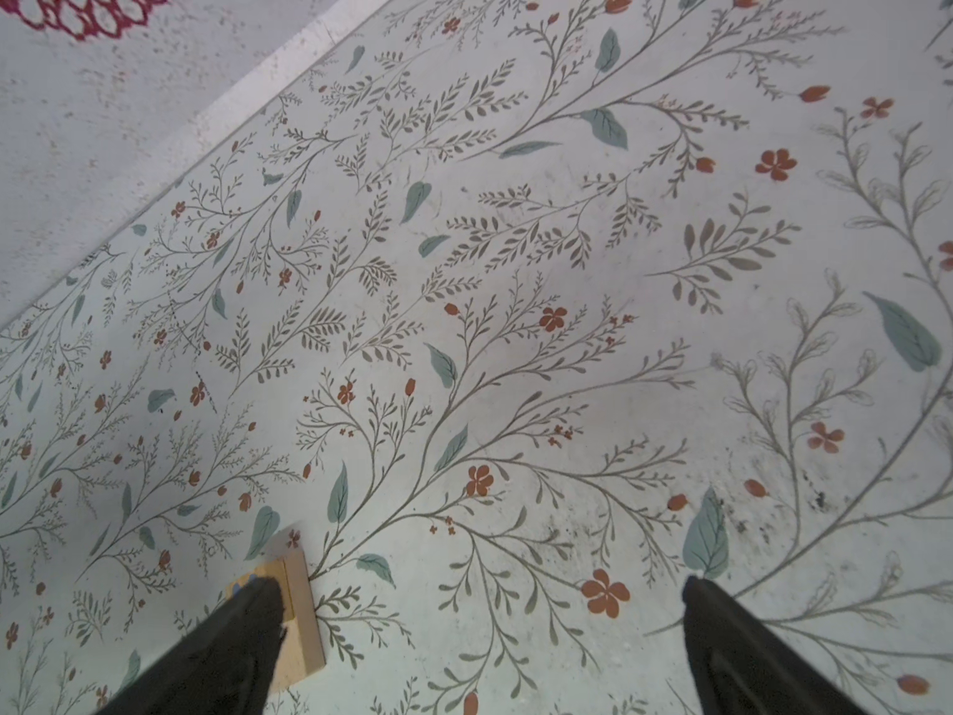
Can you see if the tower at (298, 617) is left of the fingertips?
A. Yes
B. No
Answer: A
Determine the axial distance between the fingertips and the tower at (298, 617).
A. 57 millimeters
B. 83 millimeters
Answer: B
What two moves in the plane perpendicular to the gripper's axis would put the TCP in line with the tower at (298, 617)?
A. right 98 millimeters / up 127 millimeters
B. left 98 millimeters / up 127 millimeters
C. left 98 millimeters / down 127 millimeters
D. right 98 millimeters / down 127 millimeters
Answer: C
